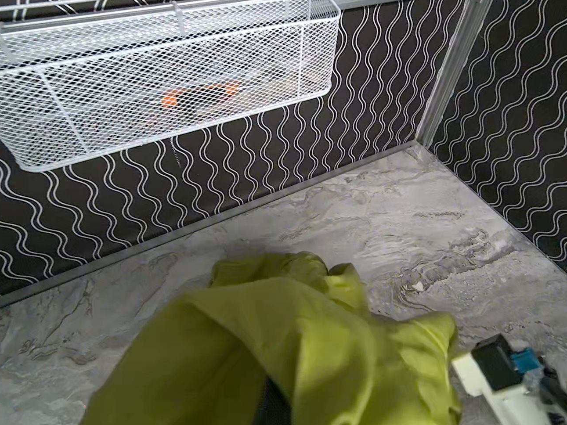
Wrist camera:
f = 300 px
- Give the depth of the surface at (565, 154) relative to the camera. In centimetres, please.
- 53.9 centimetres
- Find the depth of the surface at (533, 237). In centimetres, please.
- 66.4 centimetres
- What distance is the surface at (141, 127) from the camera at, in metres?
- 0.346 metres
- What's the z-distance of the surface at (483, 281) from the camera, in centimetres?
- 57.4 centimetres
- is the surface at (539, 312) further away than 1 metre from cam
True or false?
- false
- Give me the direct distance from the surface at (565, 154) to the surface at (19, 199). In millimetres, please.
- 981 millimetres
